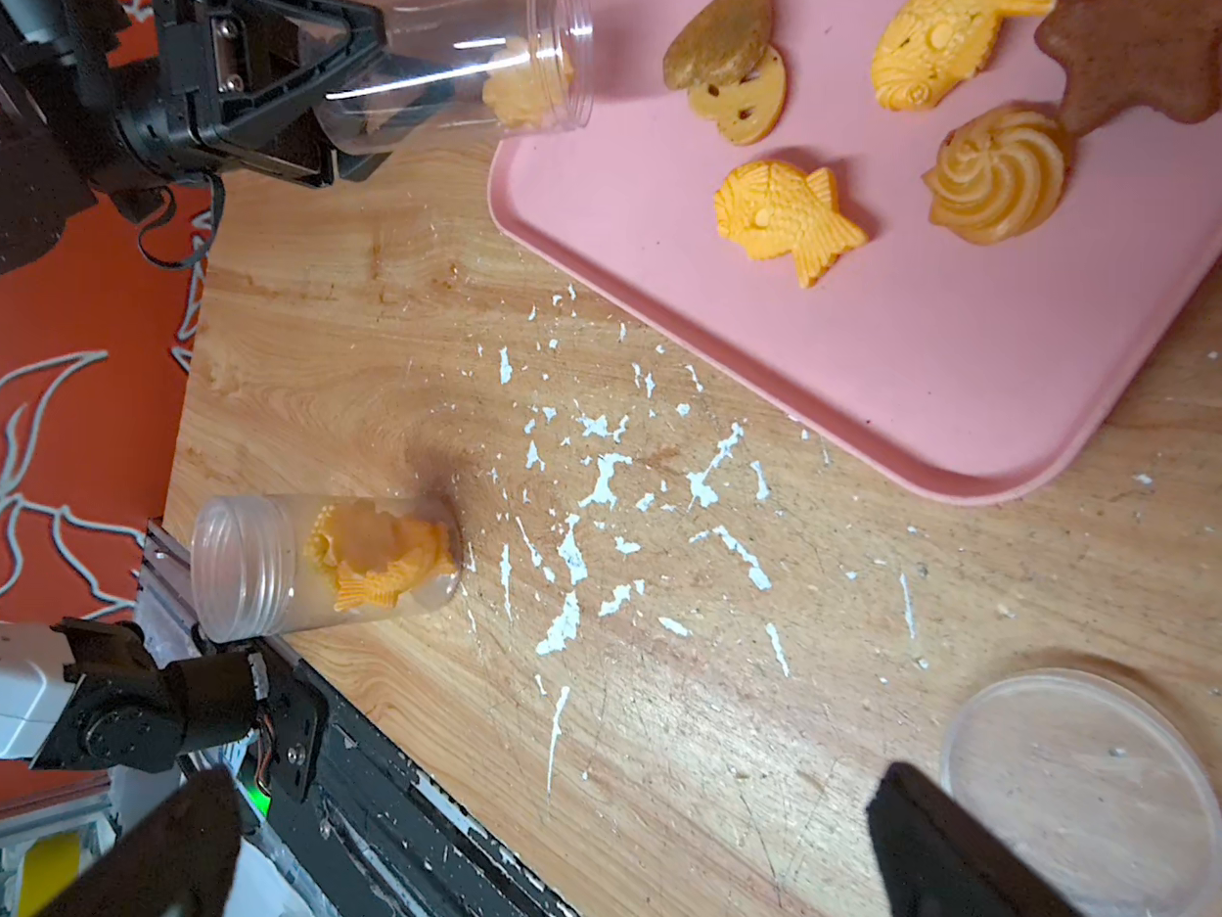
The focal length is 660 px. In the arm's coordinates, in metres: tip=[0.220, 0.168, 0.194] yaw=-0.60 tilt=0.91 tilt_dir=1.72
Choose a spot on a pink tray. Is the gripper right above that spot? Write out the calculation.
Pink tray: at (958, 357)
Spot straight below the gripper: (906, 650)
Offset right in the image ≈ 0.024 m
Offset up in the image ≈ 0.093 m
Image right, in the arm's axes = (cos(yaw), sin(yaw)) = (cos(-0.60), sin(-0.60)) = (0.825, -0.565)
Image up, in the arm's axes = (-sin(yaw), cos(yaw)) = (0.565, 0.825)
Move = offset right × image right + offset up × image up = 0.024 × (0.825, -0.565) + 0.093 × (0.565, 0.825) = (0.072, 0.063) m
Target = tip + move = (0.220, 0.168) + (0.072, 0.063) = (0.292, 0.231) m
Length of the move = √(0.072² + 0.063²) = 0.096 m
Lined up (within 0.02 m)? 0.096 ≥ 0.02, so no
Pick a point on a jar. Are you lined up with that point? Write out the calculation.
Jar: at (298, 561)
Spot straight below the gripper: (906, 650)
Offset right in the image ≈ -0.235 m
Offset up in the image ≈ 0.025 m
Image right, in the arm's axes = (cos(yaw), sin(yaw)) = (cos(-0.60), sin(-0.60)) = (0.825, -0.565)
Image up, in the arm's axes = (-sin(yaw), cos(yaw)) = (0.565, 0.825)
Move = offset right × image right + offset up × image up = -0.235 × (0.825, -0.565) + 0.025 × (0.565, 0.825) = (-0.180, 0.153) m
Target = tip + move = (0.220, 0.168) + (-0.180, 0.153) = (0.040, 0.321) m
Length of the move = √((-0.180)² + 0.153²) = 0.236 m
Lined up (within 0.02 m)? 0.236 ≥ 0.02, so no
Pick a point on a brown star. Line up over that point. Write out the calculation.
Brown star: at (1134, 39)
Spot straight below the gripper: (906, 650)
Offset right in the image ≈ 0.078 m
Offset up in the image ≈ 0.168 m
Image right, in the arm's axes = (cos(yaw), sin(yaw)) = (cos(-0.60), sin(-0.60)) = (0.825, -0.565)
Image up, in the arm's axes = (-sin(yaw), cos(yaw)) = (0.565, 0.825)
Move = offset right × image right + offset up × image up = 0.078 × (0.825, -0.565) + 0.168 × (0.565, 0.825) = (0.159, 0.095) m
Target = tip + move = (0.220, 0.168) + (0.159, 0.095) = (0.379, 0.263) m
Length of the move = √(0.159² + 0.095²) = 0.185 m
Lined up already (within 0.02 m)? 0.185 ≥ 0.02, so no
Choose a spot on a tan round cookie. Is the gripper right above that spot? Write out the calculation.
Tan round cookie: at (716, 47)
Spot straight below the gripper: (906, 650)
Offset right in the image ≈ -0.049 m
Offset up in the image ≈ 0.226 m
Image right, in the arm's axes = (cos(yaw), sin(yaw)) = (cos(-0.60), sin(-0.60)) = (0.825, -0.565)
Image up, in the arm's axes = (-sin(yaw), cos(yaw)) = (0.565, 0.825)
Move = offset right × image right + offset up × image up = -0.049 × (0.825, -0.565) + 0.226 × (0.565, 0.825) = (0.087, 0.214) m
Target = tip + move = (0.220, 0.168) + (0.087, 0.214) = (0.307, 0.382) m
Length of the move = √(0.087² + 0.214²) = 0.231 m
Lined up (within 0.02 m)? 0.231 ≥ 0.02, so no
